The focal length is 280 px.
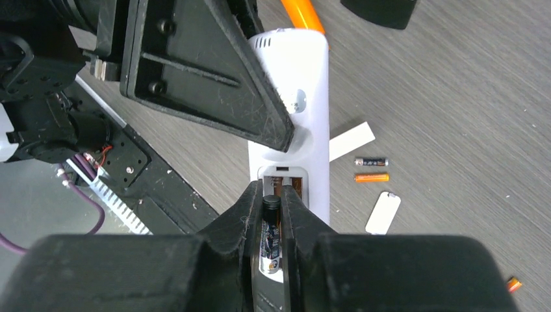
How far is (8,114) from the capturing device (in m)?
0.304

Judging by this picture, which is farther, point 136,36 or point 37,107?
point 37,107

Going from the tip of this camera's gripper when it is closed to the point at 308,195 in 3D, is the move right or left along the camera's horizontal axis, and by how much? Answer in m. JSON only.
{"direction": "right", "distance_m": 0.020}

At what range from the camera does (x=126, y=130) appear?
44.6 centimetres

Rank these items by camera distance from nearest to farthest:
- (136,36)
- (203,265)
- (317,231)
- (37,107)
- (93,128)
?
(203,265)
(317,231)
(136,36)
(37,107)
(93,128)

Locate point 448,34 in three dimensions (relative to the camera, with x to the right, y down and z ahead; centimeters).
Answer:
(21.5, -15.4, 34.9)

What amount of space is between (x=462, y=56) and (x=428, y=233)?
23.1cm

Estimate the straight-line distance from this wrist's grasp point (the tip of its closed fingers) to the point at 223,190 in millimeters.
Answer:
286

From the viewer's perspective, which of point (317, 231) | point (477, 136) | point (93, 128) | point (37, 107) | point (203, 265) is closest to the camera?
point (203, 265)

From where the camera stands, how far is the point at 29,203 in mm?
492

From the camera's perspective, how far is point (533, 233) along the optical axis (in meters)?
0.349

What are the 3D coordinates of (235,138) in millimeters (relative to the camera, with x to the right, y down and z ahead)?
(-61, -28, 413)

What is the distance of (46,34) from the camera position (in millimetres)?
197

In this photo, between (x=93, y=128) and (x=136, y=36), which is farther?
(x=93, y=128)

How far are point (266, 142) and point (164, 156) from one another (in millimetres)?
347

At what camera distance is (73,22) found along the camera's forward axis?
166 millimetres

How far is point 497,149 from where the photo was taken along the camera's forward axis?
1.145 feet

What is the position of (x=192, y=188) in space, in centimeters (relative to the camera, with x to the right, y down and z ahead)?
(-13.1, 4.9, 43.4)

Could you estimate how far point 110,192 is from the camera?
46.0 centimetres

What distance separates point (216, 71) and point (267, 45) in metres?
0.028

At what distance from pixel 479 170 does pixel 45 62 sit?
0.457 metres

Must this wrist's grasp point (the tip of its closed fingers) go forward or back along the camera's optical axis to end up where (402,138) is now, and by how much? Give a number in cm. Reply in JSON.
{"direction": "forward", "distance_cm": 22.0}

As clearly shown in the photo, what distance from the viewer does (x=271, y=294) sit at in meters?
0.419

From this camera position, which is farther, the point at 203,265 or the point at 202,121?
the point at 202,121

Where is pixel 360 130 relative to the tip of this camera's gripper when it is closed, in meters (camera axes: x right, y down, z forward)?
(0.108, -0.050, 0.202)

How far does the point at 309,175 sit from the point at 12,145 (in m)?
0.340

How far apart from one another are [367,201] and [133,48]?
33.7 cm
